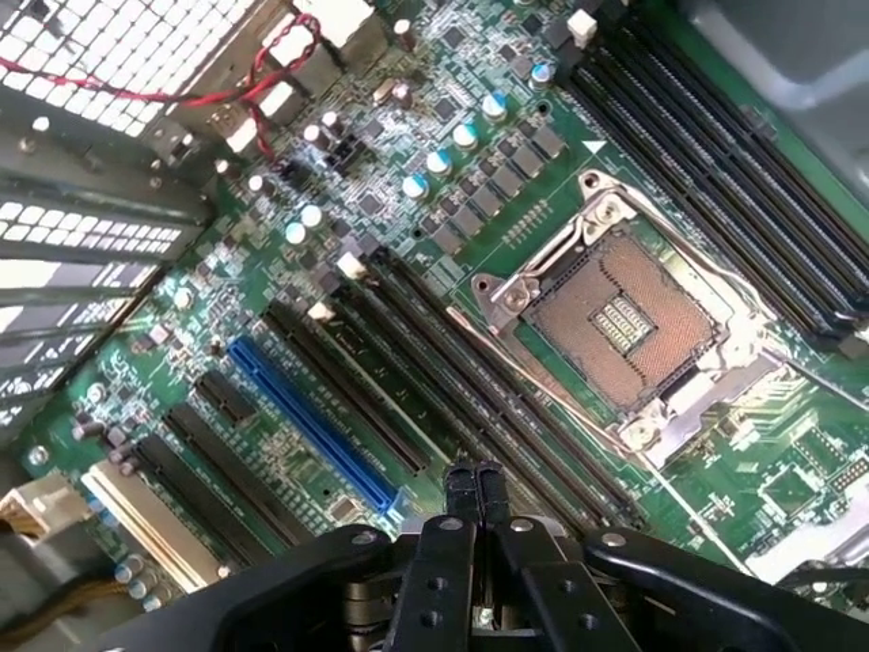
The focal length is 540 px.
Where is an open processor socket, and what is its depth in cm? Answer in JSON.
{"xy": [619, 319], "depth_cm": 20.3}
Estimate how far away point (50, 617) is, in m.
0.205
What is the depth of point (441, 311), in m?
0.206
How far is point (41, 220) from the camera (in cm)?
14.4
